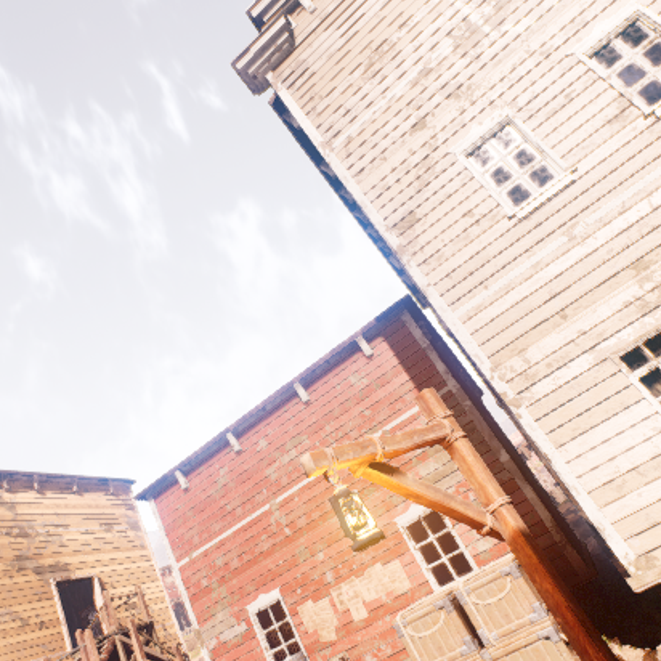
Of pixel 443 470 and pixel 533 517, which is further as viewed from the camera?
pixel 443 470

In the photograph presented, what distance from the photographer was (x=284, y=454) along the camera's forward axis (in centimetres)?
1148

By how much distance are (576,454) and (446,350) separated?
813cm

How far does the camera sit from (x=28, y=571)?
562 inches

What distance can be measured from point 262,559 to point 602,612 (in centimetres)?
659

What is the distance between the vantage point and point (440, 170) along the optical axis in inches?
342

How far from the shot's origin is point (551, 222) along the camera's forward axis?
7.72m

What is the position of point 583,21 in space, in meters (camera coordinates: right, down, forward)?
(3.59, -4.35, 8.49)

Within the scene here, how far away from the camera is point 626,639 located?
23.8ft

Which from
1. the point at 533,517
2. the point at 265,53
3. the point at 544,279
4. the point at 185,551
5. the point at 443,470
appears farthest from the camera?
the point at 185,551

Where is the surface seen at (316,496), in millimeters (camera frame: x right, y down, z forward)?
(-328, 3682, 10847)

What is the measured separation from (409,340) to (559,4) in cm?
584

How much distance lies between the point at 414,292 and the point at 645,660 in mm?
15124

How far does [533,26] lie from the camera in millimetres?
8826

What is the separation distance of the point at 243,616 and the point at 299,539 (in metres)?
2.23

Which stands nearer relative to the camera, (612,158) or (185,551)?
(612,158)

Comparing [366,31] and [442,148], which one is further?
[366,31]

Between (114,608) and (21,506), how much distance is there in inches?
182

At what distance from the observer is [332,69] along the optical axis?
33.9ft

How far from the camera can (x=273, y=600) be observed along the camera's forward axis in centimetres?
1046

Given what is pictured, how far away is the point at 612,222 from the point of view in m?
7.39

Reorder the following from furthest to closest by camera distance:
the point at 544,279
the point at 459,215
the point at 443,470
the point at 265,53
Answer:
the point at 265,53, the point at 443,470, the point at 459,215, the point at 544,279

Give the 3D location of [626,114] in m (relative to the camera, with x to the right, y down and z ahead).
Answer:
(3.94, -2.81, 7.79)
